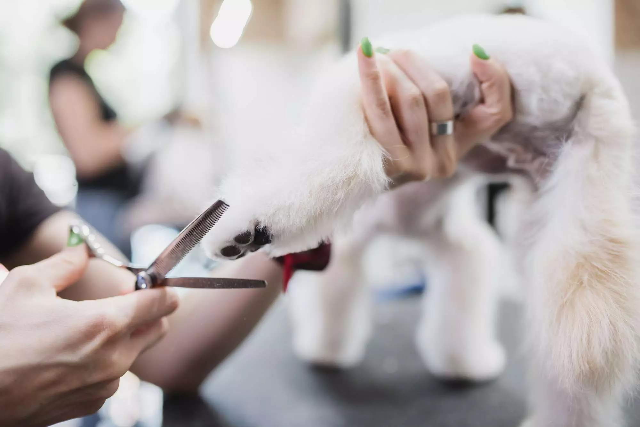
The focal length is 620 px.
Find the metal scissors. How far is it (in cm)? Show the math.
Position in the image: (172, 256)
Edges: (71, 229), (265, 283)
Apparent span = sqrt((265 - 71)^2 + (283 - 229)^2) = 201 px
Actual span ≈ 13.5 cm
Depth = focal length * actual span / apparent span = 620 * 13.5 / 201 = 41.6 cm
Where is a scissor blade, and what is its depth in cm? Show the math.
Position in the image: (212, 283)
Edges: (160, 282), (266, 284)
Apparent span = sqrt((266 - 160)^2 + (284 - 282)^2) = 106 px
Actual span ≈ 7.3 cm
Depth = focal length * actual span / apparent span = 620 * 7.3 / 106 = 42.7 cm
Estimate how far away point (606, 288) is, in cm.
41.1
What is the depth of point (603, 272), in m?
0.41
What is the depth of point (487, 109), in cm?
44.8
